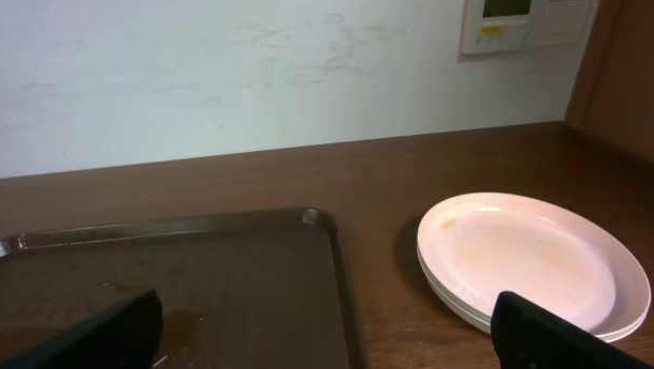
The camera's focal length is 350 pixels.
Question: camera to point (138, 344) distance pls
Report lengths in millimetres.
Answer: Approx. 85 millimetres

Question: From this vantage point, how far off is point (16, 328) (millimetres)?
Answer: Approx. 303 millimetres

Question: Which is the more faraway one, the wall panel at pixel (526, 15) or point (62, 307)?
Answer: The wall panel at pixel (526, 15)

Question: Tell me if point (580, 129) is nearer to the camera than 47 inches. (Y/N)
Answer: Y

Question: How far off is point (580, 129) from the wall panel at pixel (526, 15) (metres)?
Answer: Approx. 0.241 metres

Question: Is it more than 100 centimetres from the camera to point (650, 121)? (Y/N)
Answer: N

